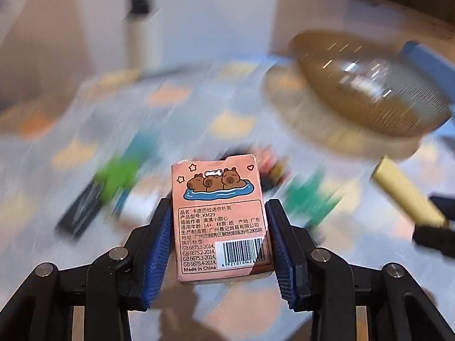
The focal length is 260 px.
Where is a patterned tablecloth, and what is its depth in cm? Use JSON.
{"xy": [11, 257], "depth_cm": 15.7}
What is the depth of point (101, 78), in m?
0.327
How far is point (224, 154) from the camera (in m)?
0.271
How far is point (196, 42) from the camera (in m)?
0.424
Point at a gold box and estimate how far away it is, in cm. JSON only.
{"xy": [407, 192], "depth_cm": 12.1}
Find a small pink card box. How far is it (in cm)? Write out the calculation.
Location: (221, 220)
Opposite edges: (173, 225), (264, 214)
Span in pixels = sqrt((264 - 173)**2 + (225 - 214)**2) = 92 px
Actual span ~ 3.9 cm
Distance from the camera = focal length * actual span / span in pixels = 260 * 3.9 / 92 = 11.0 cm
